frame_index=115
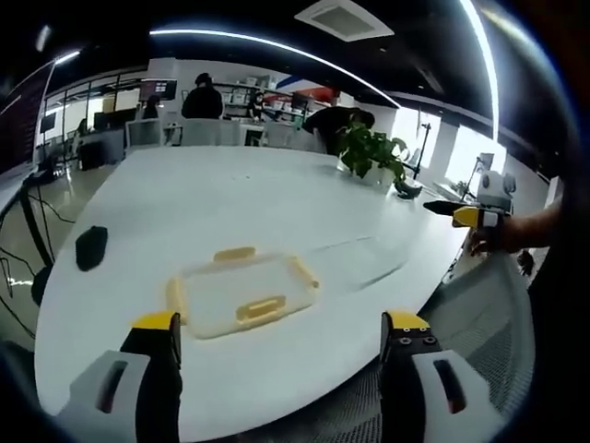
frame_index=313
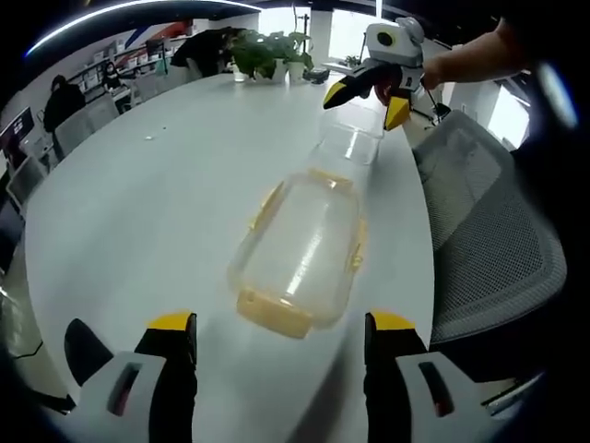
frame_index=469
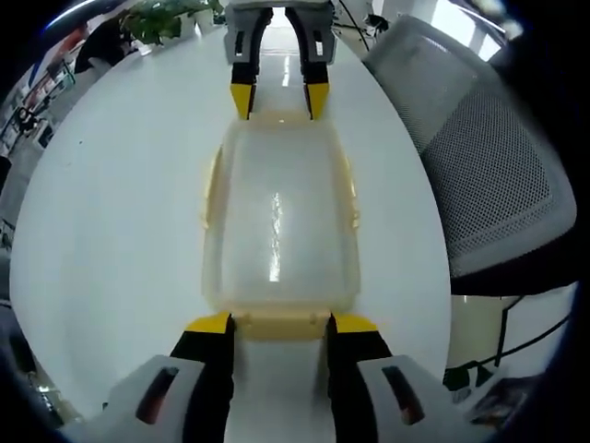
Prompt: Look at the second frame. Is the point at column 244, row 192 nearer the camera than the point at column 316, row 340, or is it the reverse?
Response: the point at column 316, row 340

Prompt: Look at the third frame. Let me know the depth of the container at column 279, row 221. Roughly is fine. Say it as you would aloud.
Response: one hundred forty-nine millimetres

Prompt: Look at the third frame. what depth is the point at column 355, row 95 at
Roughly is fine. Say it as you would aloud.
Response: two hundred twenty-two millimetres

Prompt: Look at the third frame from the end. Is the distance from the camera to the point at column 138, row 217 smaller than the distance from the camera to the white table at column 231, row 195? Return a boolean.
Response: true

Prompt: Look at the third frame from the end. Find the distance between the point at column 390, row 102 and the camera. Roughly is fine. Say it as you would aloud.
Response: four thousand nine hundred twenty millimetres

